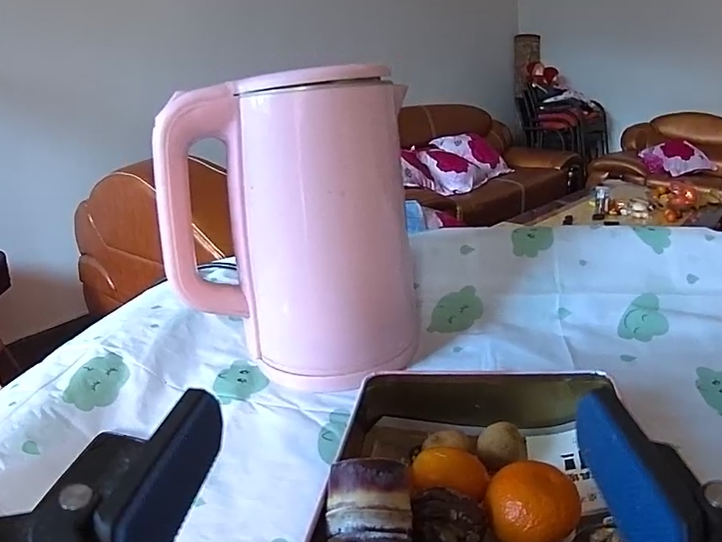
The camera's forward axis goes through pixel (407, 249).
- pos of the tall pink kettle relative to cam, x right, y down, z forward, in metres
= (-0.052, 0.025, 0.341)
